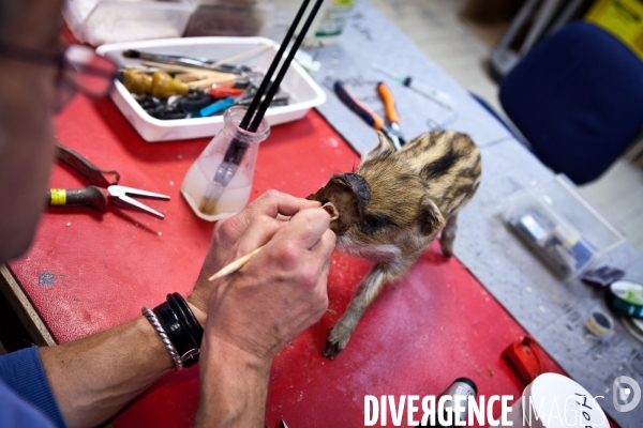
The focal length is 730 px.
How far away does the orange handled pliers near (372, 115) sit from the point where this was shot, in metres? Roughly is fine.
0.98
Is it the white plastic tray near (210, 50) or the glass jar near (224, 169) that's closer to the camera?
glass jar
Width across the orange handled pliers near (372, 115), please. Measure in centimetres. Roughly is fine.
5
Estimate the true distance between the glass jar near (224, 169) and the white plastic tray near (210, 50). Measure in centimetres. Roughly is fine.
24
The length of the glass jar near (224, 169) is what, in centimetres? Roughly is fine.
12
